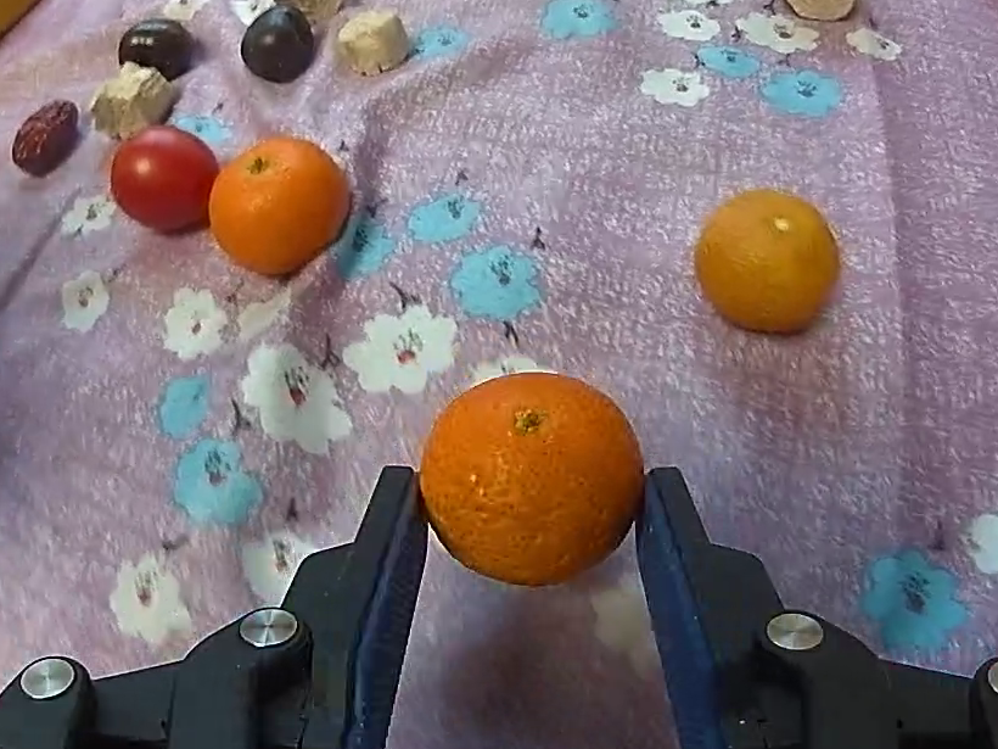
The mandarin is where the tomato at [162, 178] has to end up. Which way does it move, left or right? right
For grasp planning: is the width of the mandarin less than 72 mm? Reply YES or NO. YES
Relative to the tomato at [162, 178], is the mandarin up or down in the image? down
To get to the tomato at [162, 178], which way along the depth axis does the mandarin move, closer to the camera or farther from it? farther
